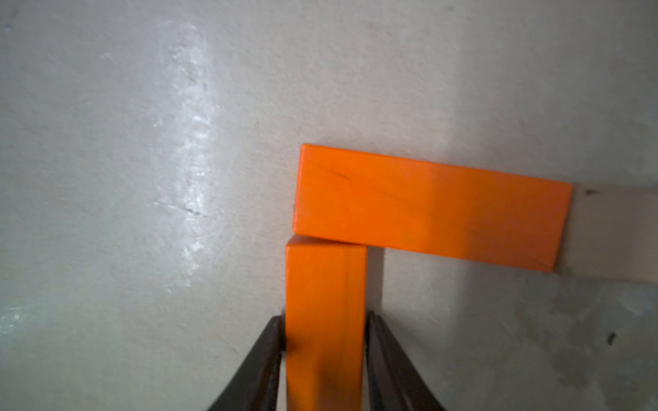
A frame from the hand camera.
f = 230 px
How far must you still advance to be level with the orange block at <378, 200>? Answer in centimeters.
0.7 cm
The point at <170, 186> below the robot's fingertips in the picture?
no
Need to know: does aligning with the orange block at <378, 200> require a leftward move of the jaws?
no
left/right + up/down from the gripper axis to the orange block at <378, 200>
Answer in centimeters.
right by 1.7 cm; up by 5.5 cm
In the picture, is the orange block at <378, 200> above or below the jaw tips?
above
